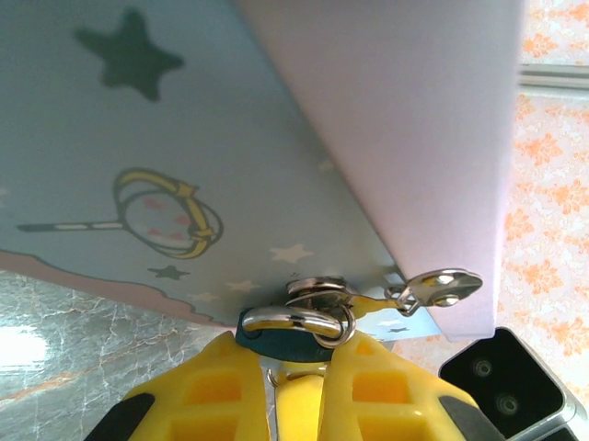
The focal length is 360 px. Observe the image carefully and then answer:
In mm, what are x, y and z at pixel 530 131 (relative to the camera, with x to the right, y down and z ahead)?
(435, -162, 648)

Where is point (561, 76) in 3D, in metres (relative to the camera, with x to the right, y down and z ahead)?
(0.470, -0.251, 0.620)

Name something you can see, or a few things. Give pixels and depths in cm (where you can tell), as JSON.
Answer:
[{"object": "tin", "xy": [184, 138]}, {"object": "silver hasp", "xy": [317, 288], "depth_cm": 7.0}]

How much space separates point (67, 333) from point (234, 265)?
4.73 inches

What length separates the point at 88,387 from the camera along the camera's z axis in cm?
16.2

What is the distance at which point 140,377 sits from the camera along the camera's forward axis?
7.23 inches

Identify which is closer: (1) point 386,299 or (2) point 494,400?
(1) point 386,299

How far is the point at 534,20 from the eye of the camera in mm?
555

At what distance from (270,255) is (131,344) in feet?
0.467

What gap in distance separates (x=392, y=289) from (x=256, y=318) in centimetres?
2.8

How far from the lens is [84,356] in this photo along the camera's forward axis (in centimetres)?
15.6

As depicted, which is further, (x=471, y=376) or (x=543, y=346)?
(x=543, y=346)

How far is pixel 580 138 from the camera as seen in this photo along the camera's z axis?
0.607 meters

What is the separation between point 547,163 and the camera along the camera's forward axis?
0.622 m

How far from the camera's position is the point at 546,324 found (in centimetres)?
56.8

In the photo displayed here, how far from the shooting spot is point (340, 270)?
6.7cm

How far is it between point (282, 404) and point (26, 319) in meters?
0.099

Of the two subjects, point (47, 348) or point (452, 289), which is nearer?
point (452, 289)
